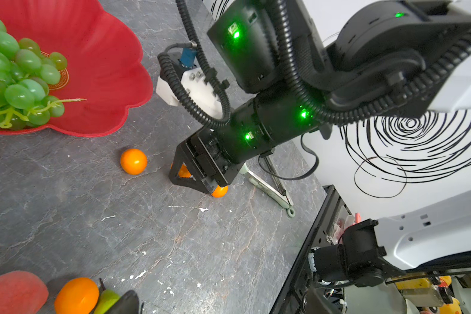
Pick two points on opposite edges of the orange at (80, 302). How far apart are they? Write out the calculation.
Physical size ≈ 3.2 cm
Opposite edges: (63, 287), (90, 311)
Size in pixels = √((90 − 63)² + (311 − 287)²) = 36 px
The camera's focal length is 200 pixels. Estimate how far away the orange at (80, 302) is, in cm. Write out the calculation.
Distance from the camera = focal length × physical size / size in pixels = 200 × 3.2 / 36 = 17.8 cm
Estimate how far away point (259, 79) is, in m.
0.170
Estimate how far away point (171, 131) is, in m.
0.351
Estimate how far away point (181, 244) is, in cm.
28.2
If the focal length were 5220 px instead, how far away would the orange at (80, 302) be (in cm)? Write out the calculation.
Distance from the camera = focal length × physical size / size in pixels = 5220 × 3.2 / 36 = 464.0 cm
